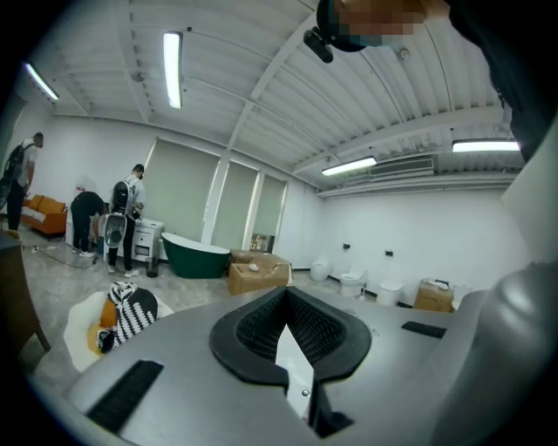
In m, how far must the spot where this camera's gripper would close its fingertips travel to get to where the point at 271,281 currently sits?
1.810

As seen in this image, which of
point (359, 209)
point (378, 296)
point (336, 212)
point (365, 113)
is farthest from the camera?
point (336, 212)

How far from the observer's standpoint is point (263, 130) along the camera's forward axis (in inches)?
81.98

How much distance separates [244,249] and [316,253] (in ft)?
7.572

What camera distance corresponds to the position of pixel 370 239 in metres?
2.760

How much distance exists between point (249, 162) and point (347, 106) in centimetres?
235.0

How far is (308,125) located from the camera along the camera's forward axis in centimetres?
179.6

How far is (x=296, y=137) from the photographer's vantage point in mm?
2142

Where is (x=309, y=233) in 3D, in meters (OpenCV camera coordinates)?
(0.819, 0.320, 3.949)

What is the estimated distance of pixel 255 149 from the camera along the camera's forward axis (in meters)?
2.689

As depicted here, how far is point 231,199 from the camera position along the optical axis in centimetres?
283.0

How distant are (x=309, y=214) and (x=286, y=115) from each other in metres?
2.777

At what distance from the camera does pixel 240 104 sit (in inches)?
60.25

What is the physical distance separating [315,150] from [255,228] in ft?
7.223

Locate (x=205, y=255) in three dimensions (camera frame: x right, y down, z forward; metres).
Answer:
(-1.240, 0.537, 1.925)

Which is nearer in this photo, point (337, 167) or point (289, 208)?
point (337, 167)

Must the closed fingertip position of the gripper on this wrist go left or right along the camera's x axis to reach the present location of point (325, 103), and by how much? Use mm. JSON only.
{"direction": "right", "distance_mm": 560}

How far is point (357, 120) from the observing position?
4.771 ft

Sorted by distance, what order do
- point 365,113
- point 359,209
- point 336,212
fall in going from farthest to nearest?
point 336,212
point 359,209
point 365,113

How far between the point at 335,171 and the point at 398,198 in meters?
1.611

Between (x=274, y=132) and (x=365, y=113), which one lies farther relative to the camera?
(x=274, y=132)

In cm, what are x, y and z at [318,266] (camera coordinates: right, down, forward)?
(93.1, 113.8, 320.7)

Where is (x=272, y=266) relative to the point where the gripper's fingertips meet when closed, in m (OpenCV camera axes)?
(-0.144, 0.566, 1.700)

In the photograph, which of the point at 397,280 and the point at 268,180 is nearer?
the point at 397,280

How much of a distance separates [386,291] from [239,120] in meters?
3.724

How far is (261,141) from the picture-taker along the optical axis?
2422 mm

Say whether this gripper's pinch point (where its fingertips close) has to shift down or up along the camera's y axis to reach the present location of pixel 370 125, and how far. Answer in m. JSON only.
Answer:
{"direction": "up", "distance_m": 1.469}
